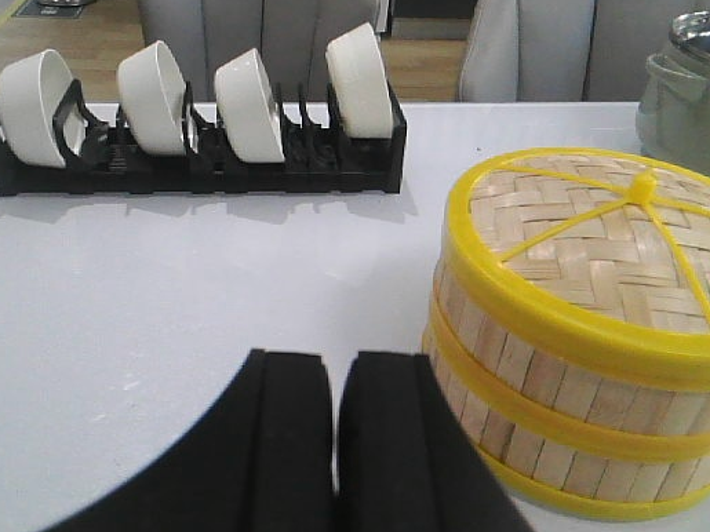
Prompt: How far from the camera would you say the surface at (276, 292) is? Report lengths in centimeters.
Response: approximately 56.9 centimeters

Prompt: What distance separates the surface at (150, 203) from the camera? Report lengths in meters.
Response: approximately 0.663 meters

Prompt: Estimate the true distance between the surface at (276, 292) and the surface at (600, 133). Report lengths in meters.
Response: approximately 0.513 meters

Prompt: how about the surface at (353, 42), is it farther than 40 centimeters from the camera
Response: yep

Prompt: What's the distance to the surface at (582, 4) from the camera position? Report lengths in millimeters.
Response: approximately 1047 millimeters

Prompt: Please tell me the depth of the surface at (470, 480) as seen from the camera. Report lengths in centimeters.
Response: approximately 8.4 centimeters

